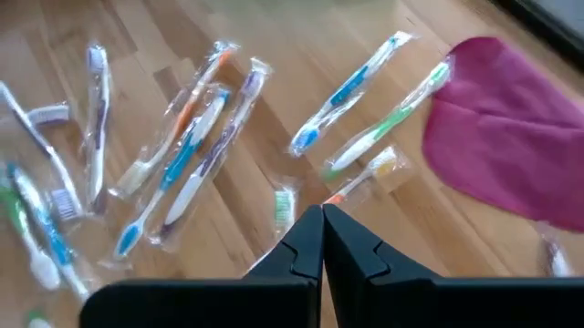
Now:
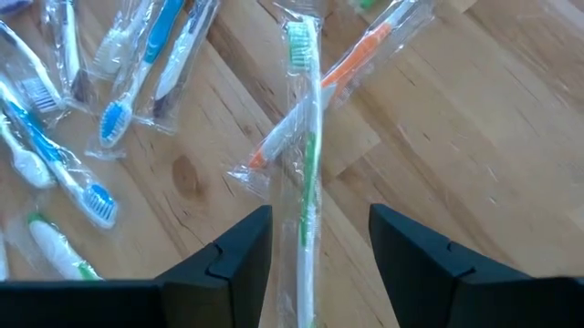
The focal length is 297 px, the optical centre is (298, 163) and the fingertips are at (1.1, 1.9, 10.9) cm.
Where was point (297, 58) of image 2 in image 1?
[280, 217]
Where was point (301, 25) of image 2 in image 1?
[284, 195]
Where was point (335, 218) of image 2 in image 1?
out of view
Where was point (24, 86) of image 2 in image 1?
[52, 196]
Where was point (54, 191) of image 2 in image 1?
[62, 295]
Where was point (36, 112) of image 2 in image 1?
[59, 220]
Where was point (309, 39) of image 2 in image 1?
[289, 205]
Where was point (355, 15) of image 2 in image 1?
[321, 183]
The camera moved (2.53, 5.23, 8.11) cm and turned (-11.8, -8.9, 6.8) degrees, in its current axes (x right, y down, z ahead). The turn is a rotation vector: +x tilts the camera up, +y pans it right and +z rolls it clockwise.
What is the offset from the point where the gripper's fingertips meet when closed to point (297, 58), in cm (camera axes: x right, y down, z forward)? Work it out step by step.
Same point in image 1: (280, 217)
Lens distortion: small
Corrected for the turn = (280, 217) rotated by (11.8, 8.9, -6.8) degrees = (329, 154)
Parallax in y = 154 - 58 = 96 px
Pixels from centre = 154 - 163 = -9 px
Depth = (focal length * move down - pixels from centre * move ahead) / parallax = (297 * 5.23 - (-9) * 8.11) / 96 = (1553.31 - (-72.99)) / 96 = 1626.3 / 96 = 16.9 cm
Right of the camera = (x - centre x) * depth / focal length = (297 - 298) * 16.9 / 297 = -0.1 cm
Down from the camera = (y - centre y) * depth / focal length = (58 - 163) * 16.9 / 297 = -6.0 cm
Offset = (right, down, depth) - fingertips = (-0.1, -6.0, 16.9) - (1.1, 1.9, 10.9) = (-1.2, -7.9, 6.0) cm
Between the fingers? no
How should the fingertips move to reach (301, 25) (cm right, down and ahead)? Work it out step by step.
Same point in image 1: (284, 195)
Lens distortion: small
Corrected for the turn = (284, 195) rotated by (11.8, 8.9, -6.8) degrees = (331, 132)
Parallax in y = 132 - 25 = 107 px
Pixels from centre = 132 - 163 = -31 px
Depth = (focal length * move down - pixels from centre * move ahead) / parallax = (297 * 5.23 - (-31) * 8.11) / 107 = (1553.31 - (-251.41)) / 107 = 1804.72 / 107 = 16.9 cm
Right of the camera = (x - centre x) * depth / focal length = (301 - 298) * 16.9 / 297 = 0.2 cm
Down from the camera = (y - centre y) * depth / focal length = (25 - 163) * 16.9 / 297 = -7.9 cm
Offset = (right, down, depth) - fingertips = (0.2, -7.9, 16.9) - (1.1, 1.9, 10.9) = (-0.9, -9.8, 6.0) cm
Between the fingers? no
